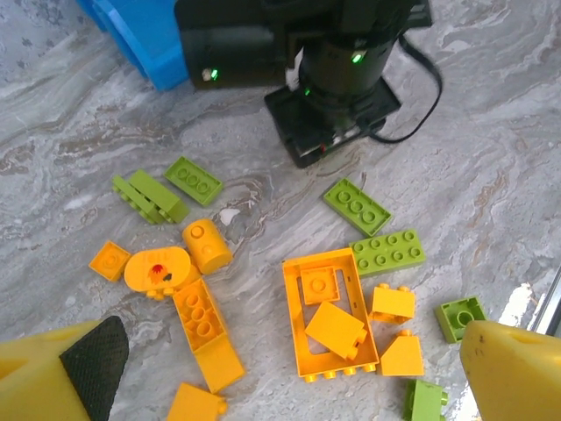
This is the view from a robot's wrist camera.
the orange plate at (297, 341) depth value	0.29 metres.
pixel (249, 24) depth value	0.19 metres.
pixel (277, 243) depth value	0.35 metres.
